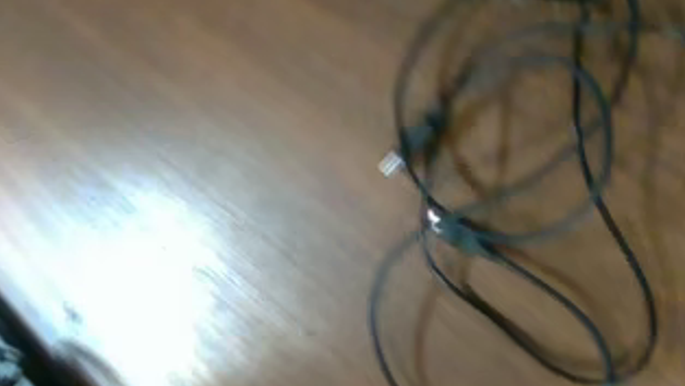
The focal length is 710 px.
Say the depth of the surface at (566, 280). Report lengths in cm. 33.1
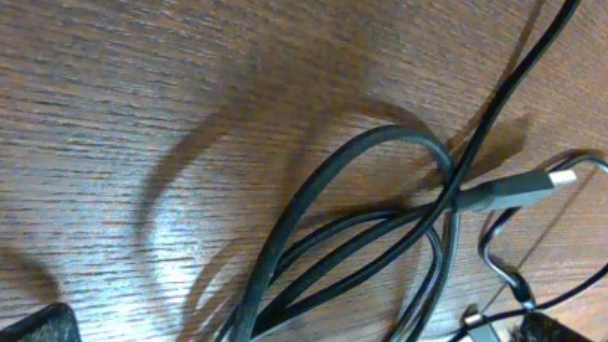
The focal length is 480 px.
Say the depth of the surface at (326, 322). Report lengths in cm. 16.5
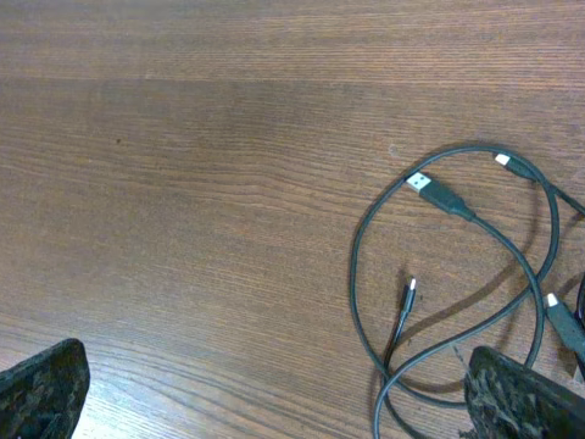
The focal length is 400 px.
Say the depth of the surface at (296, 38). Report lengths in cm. 33.2
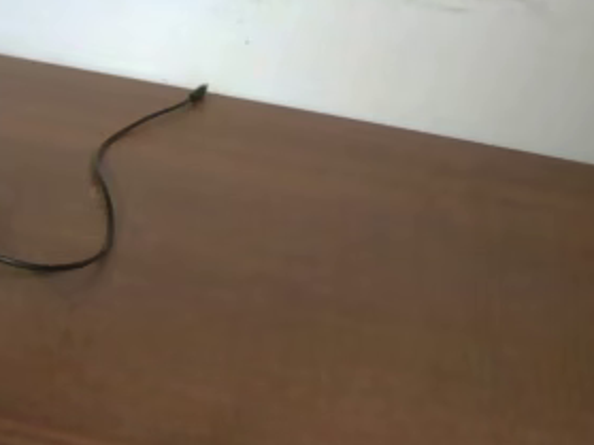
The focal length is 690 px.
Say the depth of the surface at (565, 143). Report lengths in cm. 61.9
